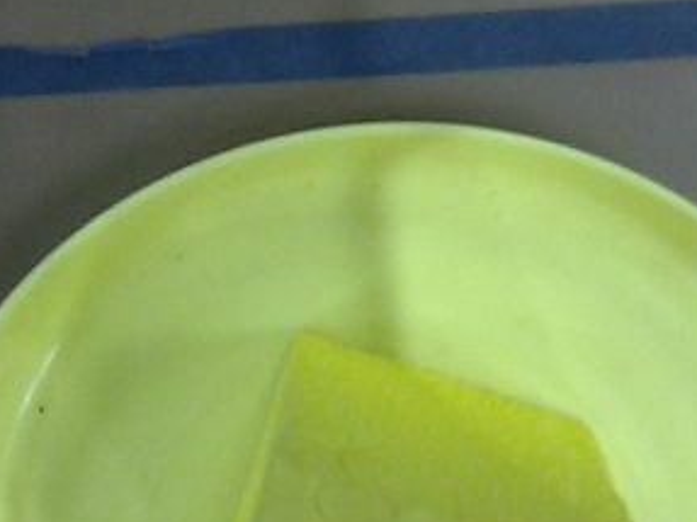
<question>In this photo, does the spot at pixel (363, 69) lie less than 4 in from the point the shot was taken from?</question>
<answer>no</answer>
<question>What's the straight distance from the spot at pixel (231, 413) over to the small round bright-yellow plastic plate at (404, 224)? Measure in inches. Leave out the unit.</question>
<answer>2.0</answer>
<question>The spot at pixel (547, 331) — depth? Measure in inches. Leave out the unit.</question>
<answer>8.3</answer>
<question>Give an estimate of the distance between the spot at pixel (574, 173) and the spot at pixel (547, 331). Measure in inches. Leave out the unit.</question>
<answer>1.2</answer>
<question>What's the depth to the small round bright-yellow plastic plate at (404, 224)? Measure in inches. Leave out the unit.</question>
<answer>8.1</answer>
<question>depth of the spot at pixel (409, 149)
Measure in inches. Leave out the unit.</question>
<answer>7.9</answer>
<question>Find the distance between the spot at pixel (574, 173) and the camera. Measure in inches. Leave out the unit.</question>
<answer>7.8</answer>
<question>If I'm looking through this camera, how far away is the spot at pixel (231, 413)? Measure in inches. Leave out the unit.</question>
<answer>8.5</answer>
